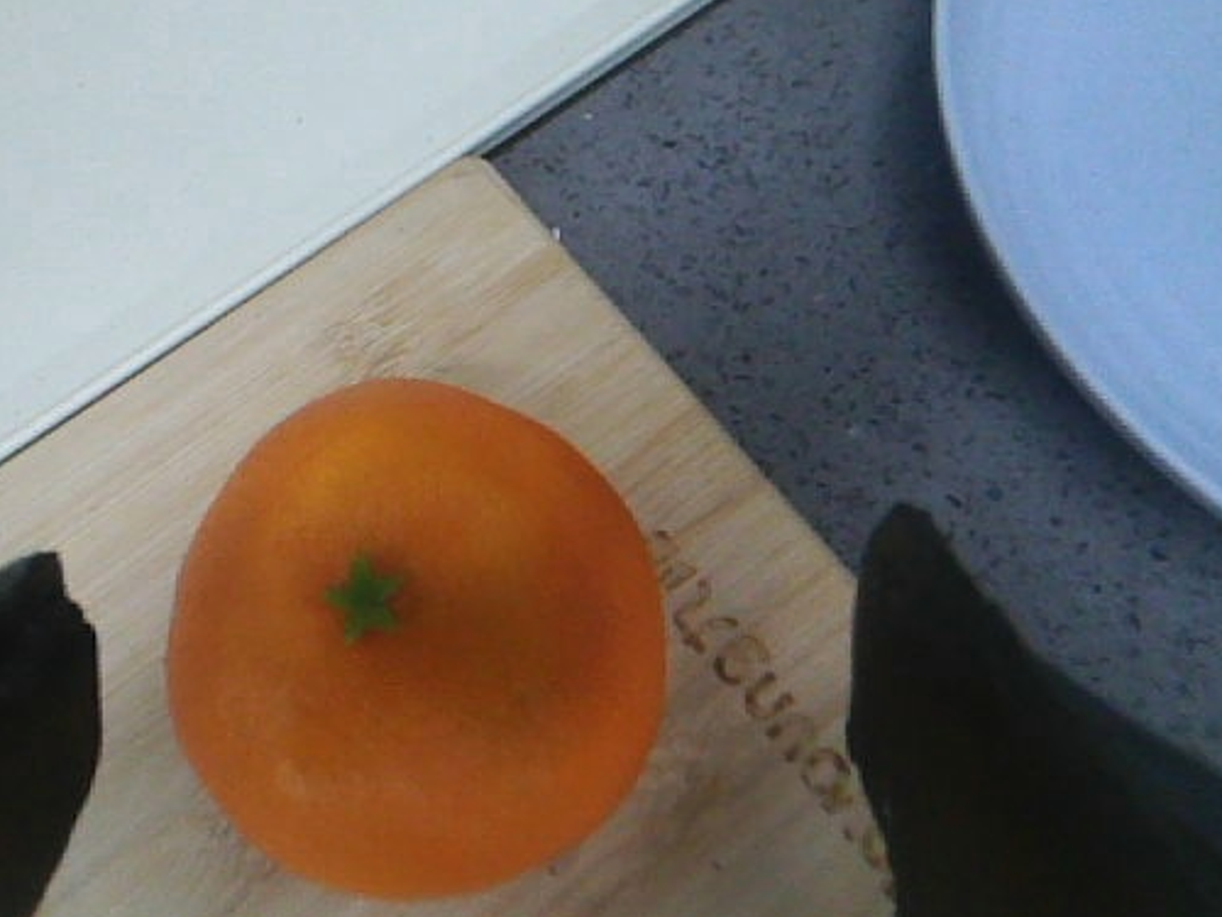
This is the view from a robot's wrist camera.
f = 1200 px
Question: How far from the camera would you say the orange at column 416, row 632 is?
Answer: approximately 15.9 cm

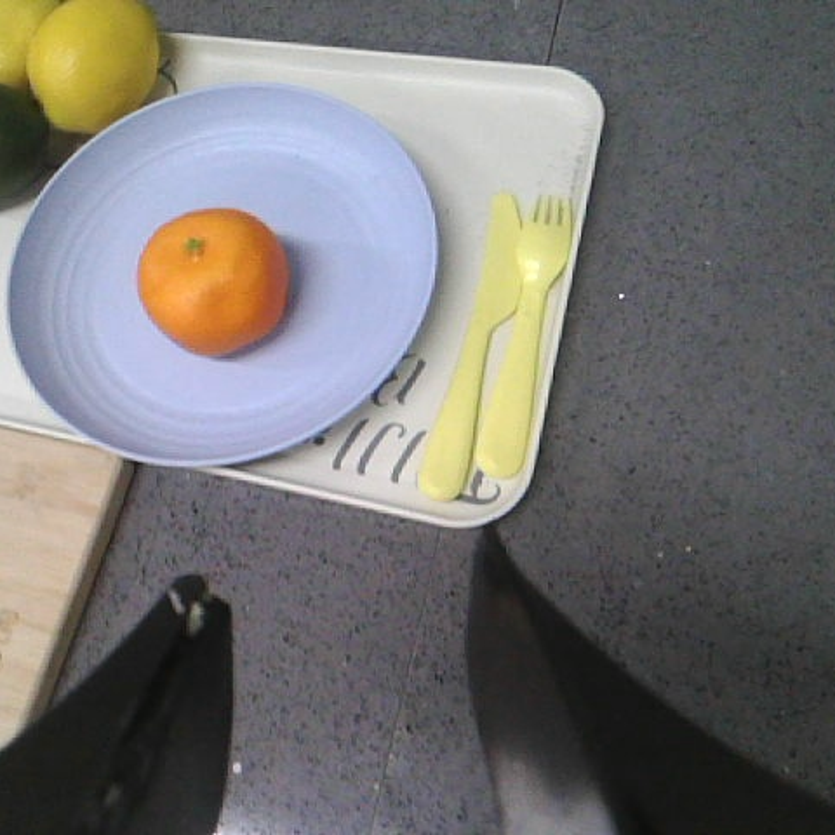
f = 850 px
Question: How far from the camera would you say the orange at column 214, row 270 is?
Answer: approximately 39.9 cm

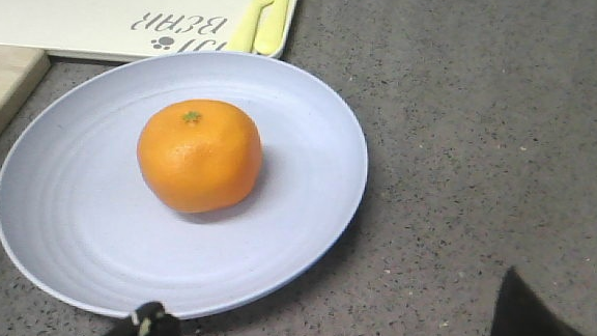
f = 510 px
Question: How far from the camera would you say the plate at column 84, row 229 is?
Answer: approximately 32.6 cm

